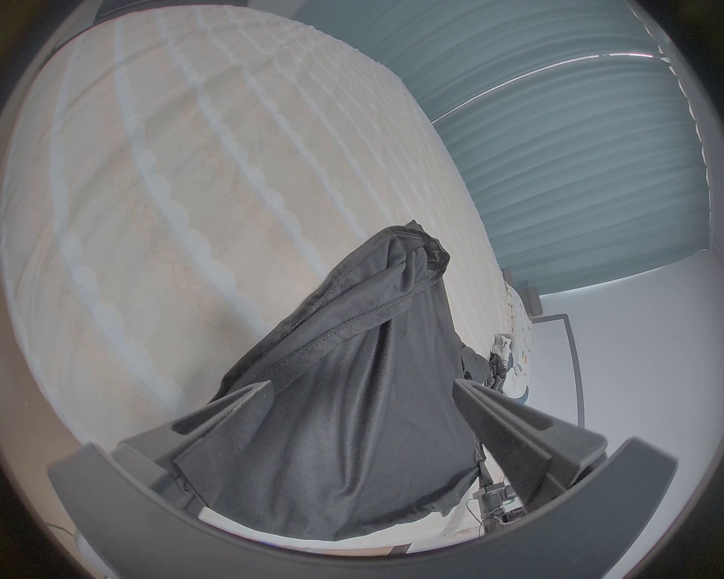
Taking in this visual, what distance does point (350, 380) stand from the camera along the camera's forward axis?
0.167m

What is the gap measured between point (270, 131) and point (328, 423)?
0.286 metres

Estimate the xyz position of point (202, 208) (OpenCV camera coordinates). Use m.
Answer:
(-0.115, -0.059, 0.111)

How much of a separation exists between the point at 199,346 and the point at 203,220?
8.7 centimetres

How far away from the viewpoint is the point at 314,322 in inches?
6.00

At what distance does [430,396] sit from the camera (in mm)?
262

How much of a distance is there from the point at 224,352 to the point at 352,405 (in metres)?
0.117

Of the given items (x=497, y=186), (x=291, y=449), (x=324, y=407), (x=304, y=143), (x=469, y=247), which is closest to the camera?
(x=291, y=449)

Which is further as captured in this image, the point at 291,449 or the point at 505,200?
the point at 505,200

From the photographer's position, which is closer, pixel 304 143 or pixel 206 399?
pixel 206 399

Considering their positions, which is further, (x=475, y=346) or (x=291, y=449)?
(x=475, y=346)

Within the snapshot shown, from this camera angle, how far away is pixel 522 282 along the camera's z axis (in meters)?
1.477

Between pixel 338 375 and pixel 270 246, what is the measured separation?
12.1 centimetres

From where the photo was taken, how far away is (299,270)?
160 mm

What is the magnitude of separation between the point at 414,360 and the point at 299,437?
169mm

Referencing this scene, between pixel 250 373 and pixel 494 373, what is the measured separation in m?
0.641

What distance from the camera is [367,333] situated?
19.3 cm

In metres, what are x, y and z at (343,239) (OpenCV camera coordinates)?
(-0.018, -0.053, 0.202)

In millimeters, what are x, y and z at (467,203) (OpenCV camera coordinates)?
(521, -420, 836)

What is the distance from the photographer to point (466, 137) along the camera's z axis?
1.028m

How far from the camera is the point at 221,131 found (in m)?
0.121

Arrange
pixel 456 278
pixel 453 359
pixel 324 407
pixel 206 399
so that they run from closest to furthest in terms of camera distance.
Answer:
pixel 206 399
pixel 324 407
pixel 453 359
pixel 456 278

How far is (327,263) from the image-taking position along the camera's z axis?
0.182 metres
